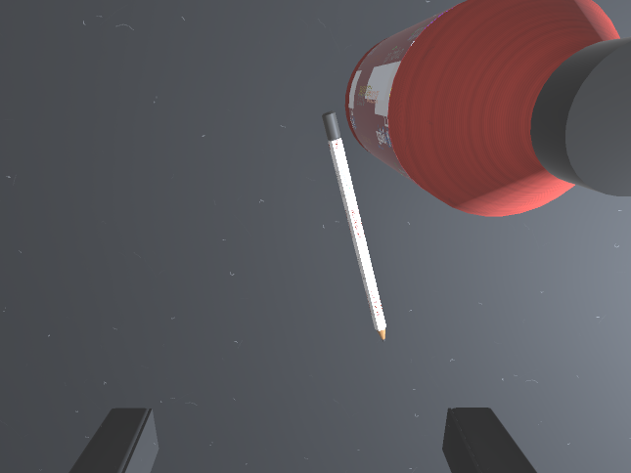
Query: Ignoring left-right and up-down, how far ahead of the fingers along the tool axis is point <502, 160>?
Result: It's 1.3 inches.
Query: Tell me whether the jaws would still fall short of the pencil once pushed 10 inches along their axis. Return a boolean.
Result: false
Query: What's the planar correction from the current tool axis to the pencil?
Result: Adjust 1.4 inches right and 0.0 inches up.
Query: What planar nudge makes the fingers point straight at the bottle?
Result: Needs 1.9 inches right and 2.9 inches up to point at the bottle.
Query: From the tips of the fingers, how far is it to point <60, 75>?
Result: Close to 9.0 inches.
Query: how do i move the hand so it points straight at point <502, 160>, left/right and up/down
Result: Move the gripper 2.0 inches right and 2.3 inches up.
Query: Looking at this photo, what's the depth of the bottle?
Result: The depth is 4.3 inches.
